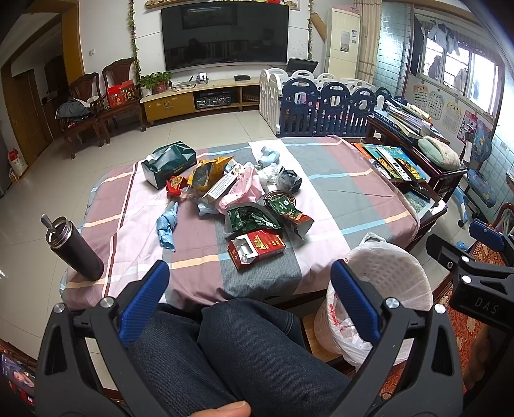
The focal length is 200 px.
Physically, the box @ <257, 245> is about 0.108 m in length.
